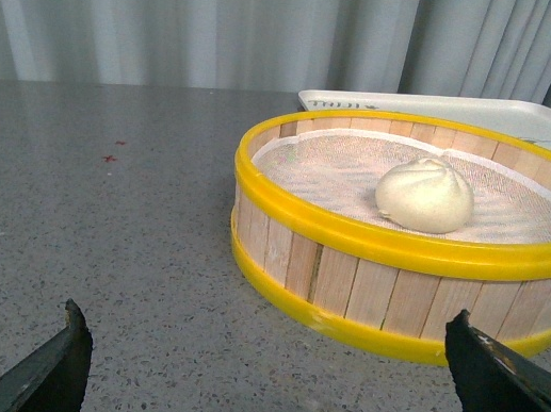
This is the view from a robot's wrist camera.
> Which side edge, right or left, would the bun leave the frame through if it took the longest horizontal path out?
Left.
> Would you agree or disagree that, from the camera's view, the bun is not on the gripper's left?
Agree.
